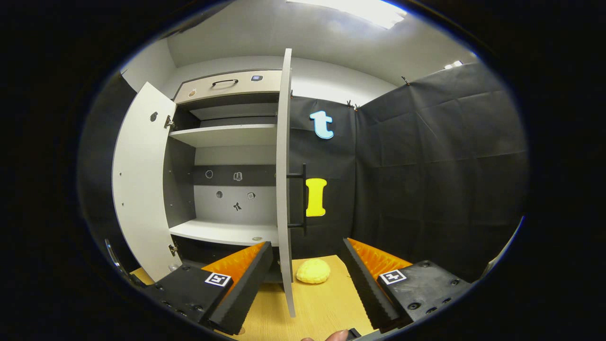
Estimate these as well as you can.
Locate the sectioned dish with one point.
not in frame
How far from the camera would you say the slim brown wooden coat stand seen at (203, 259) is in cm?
no slim brown wooden coat stand in this image
Locate the pale cabinet and estimate the distance from the camera (cm).
(227, 142), 64.3 cm
